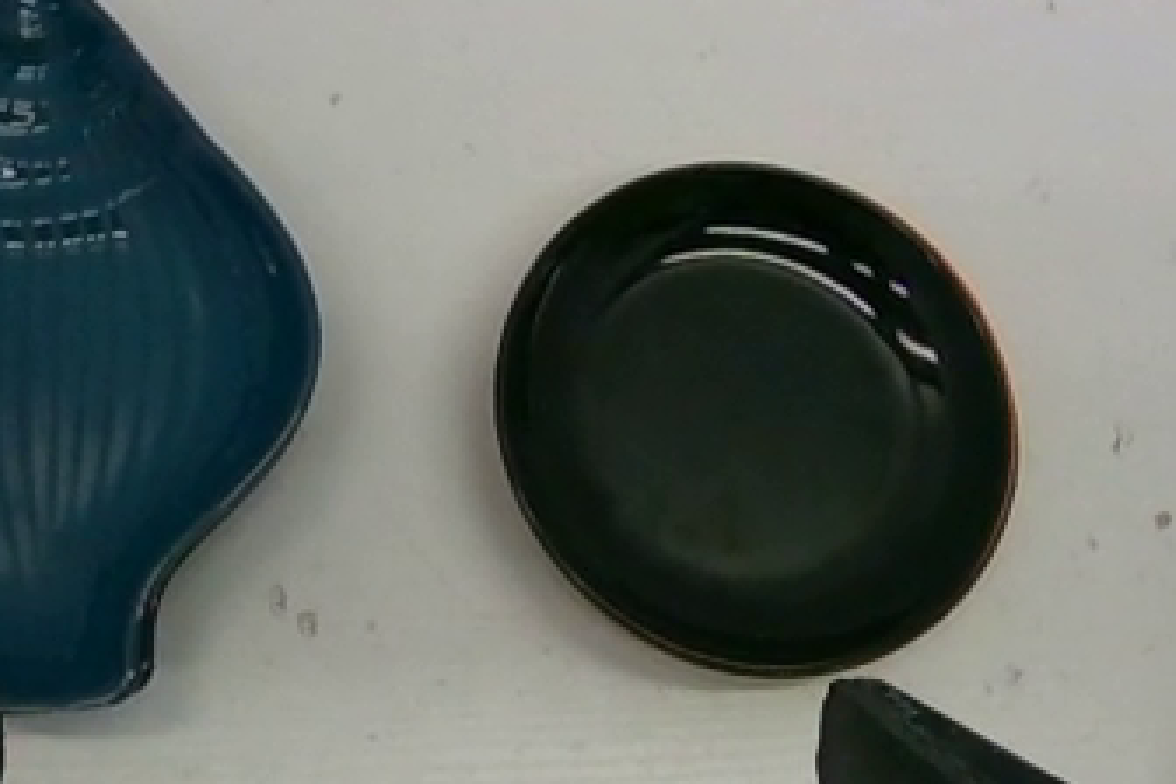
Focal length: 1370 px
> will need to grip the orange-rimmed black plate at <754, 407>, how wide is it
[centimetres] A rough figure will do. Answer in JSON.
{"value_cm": 15}
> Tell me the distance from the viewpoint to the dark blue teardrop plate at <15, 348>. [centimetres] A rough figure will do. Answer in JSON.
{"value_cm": 37}
